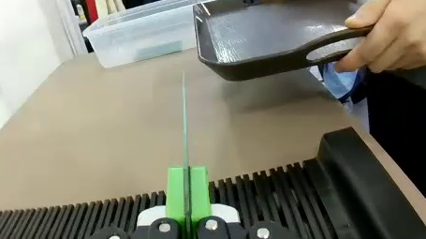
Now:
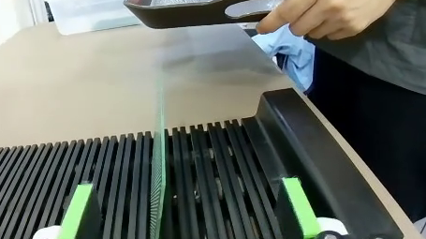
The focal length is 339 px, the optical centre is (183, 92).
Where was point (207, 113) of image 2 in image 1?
[268, 156]
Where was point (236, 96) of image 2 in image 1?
[292, 130]
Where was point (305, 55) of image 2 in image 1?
hidden
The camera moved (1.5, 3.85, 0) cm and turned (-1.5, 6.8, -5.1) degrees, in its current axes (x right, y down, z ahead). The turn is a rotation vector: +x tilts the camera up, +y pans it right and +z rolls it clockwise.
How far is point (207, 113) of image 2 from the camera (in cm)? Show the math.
Match in image 1: (268, 156)
Lens distortion: small
With the camera's turn undone = (268, 156) rotated by (1.5, -6.8, 5.1) degrees = (221, 151)
Shift in y = 151 - 113 = 38 px
Pixels from centre = 151 - 92 = 59 px
Depth = (focal length · move down - pixels from centre · move ahead) / shift = (339 · 3.85 - 59 · 0) / 38 = (1305.15 - 0) / 38 = 1305.15 / 38 = 34.3 cm
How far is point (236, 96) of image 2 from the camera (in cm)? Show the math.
Match in image 1: (292, 130)
Lens distortion: too large to triangulate
Estimated depth ≈ 38.2 cm
